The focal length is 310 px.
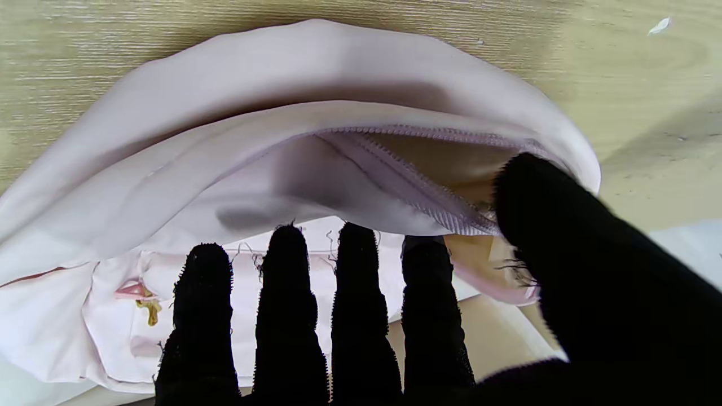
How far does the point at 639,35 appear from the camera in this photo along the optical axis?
0.162 meters

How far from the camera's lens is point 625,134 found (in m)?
0.252

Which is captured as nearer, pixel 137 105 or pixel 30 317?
pixel 137 105

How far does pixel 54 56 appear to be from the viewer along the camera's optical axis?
11.4cm

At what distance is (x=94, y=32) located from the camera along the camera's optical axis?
11.0 centimetres

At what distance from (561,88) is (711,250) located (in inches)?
35.35

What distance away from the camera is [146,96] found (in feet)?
0.370

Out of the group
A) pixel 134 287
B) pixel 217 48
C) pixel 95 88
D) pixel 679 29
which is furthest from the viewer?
pixel 134 287

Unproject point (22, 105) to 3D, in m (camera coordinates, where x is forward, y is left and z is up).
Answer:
(0.129, 0.143, 0.042)

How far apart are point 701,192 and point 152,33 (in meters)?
0.677

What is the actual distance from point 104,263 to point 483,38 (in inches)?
10.72

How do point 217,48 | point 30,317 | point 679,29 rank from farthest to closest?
point 30,317 > point 679,29 > point 217,48

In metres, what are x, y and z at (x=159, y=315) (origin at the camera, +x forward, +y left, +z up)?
(0.264, 0.169, -0.097)

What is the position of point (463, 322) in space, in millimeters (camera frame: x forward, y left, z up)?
(545, -192, -213)

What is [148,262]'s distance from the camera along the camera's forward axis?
21.8 cm

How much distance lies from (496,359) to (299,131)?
1.830 ft

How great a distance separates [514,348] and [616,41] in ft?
1.657

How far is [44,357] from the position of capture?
225 mm

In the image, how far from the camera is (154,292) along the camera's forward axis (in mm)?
238

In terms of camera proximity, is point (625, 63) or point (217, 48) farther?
point (625, 63)

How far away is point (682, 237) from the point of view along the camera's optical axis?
704 mm

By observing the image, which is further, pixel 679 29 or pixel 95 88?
pixel 679 29

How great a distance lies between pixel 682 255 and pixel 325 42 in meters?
0.955
